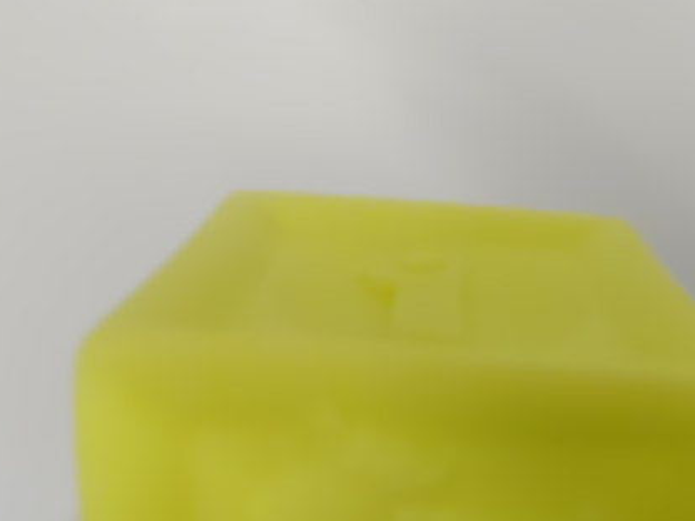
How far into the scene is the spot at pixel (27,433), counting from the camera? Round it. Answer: About 0.40m.
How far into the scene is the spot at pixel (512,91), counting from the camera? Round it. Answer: About 0.34m.
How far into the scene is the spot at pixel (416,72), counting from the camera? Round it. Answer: About 0.34m.
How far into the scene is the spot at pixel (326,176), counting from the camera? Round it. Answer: About 0.35m.
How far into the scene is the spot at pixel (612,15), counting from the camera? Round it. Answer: About 0.32m.
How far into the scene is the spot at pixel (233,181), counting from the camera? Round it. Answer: About 0.36m.
